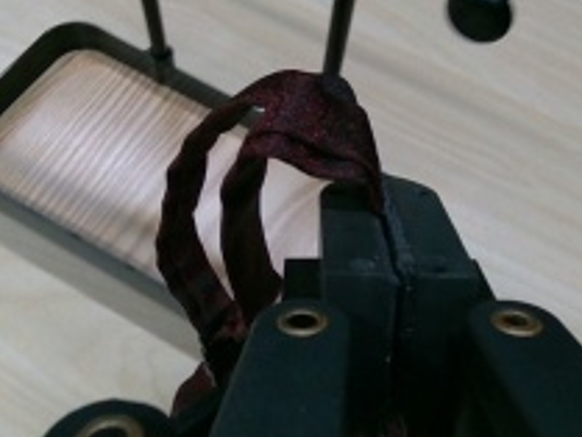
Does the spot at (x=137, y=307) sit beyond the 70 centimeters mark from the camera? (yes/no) No
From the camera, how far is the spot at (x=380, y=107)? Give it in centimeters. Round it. ~34 centimeters
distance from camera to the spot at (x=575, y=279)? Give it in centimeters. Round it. ~30 centimeters
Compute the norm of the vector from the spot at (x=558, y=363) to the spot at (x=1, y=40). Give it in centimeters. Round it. ~35 centimeters
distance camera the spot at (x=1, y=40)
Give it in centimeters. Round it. ~33 centimeters
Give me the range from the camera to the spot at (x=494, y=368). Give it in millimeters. ~65 millimeters
